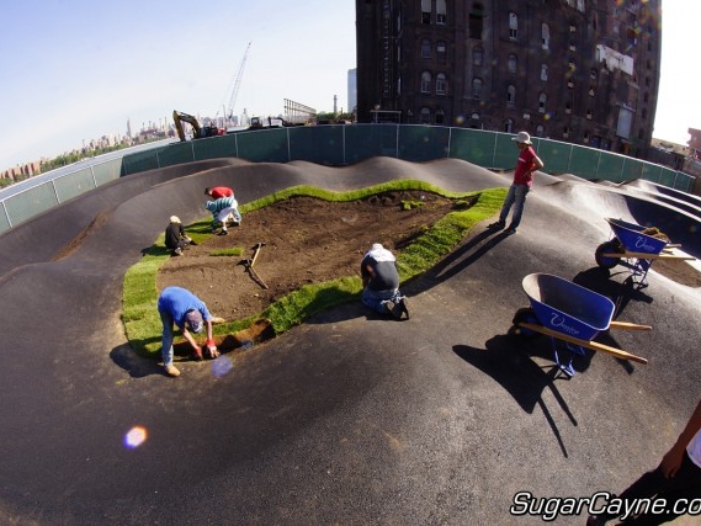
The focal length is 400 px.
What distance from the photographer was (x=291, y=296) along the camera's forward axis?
9.51m

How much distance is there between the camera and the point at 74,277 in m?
11.1

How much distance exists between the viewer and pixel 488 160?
26.0m

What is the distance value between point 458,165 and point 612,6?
198ft

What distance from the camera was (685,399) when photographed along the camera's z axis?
23.7 feet

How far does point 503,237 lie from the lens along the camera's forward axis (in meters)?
10.9

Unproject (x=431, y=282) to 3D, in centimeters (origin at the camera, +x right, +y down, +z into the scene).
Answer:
(196, 48, 965)

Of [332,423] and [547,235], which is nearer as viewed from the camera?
[332,423]

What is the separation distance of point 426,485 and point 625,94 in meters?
75.4

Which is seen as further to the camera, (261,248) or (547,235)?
(261,248)

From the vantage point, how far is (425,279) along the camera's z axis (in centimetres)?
981

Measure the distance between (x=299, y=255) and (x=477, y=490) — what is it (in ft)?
30.1

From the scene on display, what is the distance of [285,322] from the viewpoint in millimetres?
8732

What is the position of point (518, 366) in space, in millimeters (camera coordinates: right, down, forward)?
(2967, 1838, 7090)

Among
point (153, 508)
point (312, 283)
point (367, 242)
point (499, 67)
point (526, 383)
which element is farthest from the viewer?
point (499, 67)

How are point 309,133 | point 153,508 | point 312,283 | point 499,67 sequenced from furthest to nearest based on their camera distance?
point 499,67
point 309,133
point 312,283
point 153,508

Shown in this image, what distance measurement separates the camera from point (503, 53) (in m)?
47.2

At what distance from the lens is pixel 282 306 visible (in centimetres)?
927

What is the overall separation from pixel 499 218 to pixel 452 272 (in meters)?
2.73

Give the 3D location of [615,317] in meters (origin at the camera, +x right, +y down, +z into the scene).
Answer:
(5.78, 1.19, 8.78)

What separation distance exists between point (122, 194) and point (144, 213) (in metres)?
5.56

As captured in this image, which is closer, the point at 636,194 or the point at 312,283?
the point at 312,283

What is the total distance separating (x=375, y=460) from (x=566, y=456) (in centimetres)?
279
